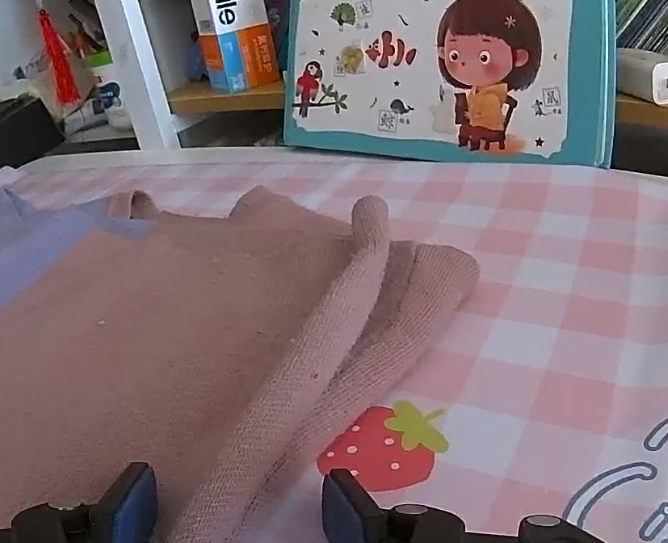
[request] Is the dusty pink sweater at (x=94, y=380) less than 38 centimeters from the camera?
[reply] yep
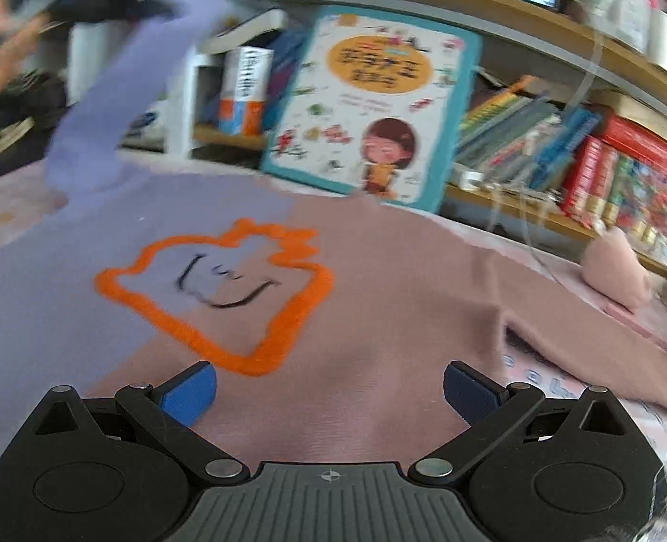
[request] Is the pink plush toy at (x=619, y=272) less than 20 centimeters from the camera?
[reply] nope
